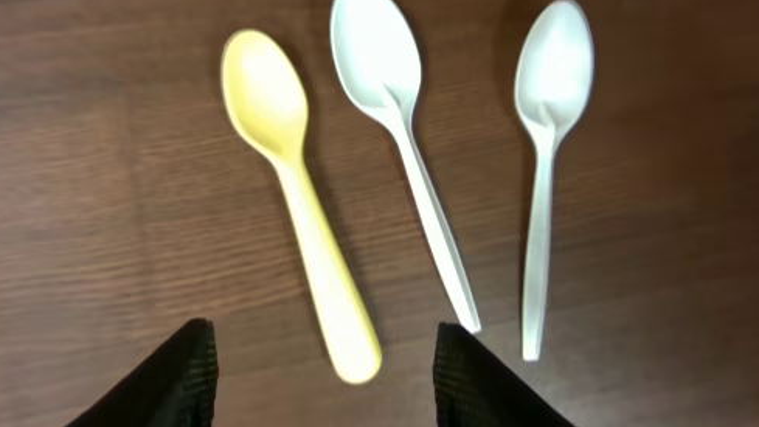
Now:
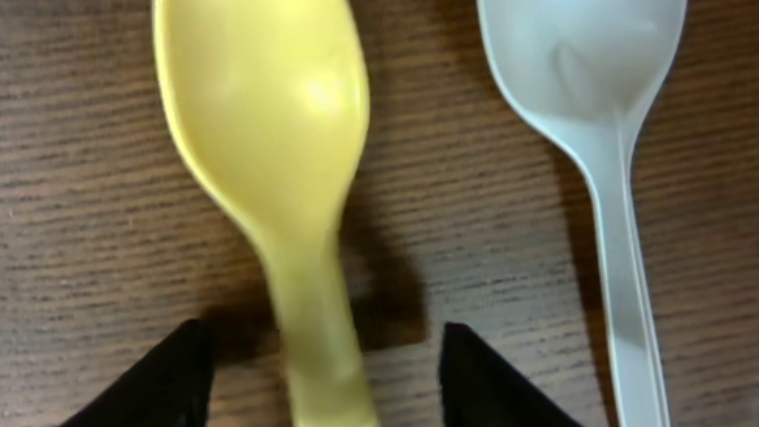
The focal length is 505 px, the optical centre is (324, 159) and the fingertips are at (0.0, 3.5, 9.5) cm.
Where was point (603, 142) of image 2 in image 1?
[394, 116]
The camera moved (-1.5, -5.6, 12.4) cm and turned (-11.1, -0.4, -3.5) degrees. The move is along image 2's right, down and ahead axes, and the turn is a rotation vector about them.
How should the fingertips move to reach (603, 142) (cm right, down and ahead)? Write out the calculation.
In image 1: (394, 116)
Lens distortion: small
Corrected for the turn = (394, 116) rotated by (11.1, 0.4, 3.5) degrees = (406, 19)
Shift in x = 406 - 603 = -197 px
Pixels from centre = 406 - 324 = 82 px
Depth = (focal length * move right - pixels from centre * move ahead) / shift = (505 * (-1.5) - 82 * 12.4) / (-197) = (-757.5 - 1016.8) / (-197) = -1774.3 / (-197) = 9.0 cm
Right of the camera = (x - centre x) * depth / focal length = (603 - 324) * 9.0 / 505 = 5.0 cm
Down from the camera = (y - centre y) * depth / focal length = (142 - 159) * 9.0 / 505 = -0.3 cm
From the fingertips = (right, down, depth) - fingertips = (5.0, -0.3, 9.0) - (0.0, 3.5, 9.5) = (5.0, -3.8, -0.5) cm
Would the fingertips close on that exact spot? no
